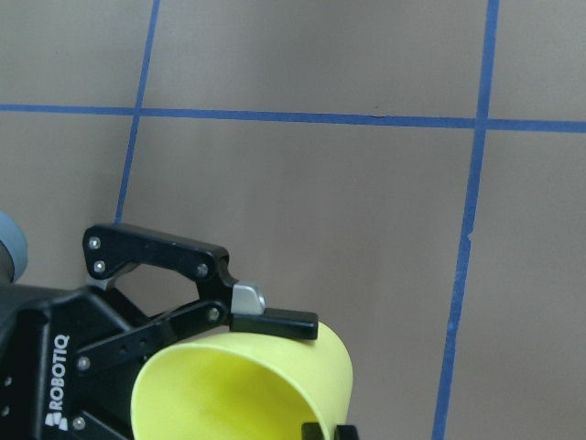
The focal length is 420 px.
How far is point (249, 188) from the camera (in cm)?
46.5
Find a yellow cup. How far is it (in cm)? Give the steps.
Position in the image: (226, 385)
Edge pixels: (136, 381), (352, 381)
Span in the image = 352 - 136 = 216 px
Physical span: about 9.6 cm
Distance from the camera = focal length * physical span / span in the image = 420 * 9.6 / 216 = 18.7 cm
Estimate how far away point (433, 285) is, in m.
0.39
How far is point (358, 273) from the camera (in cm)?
41.2
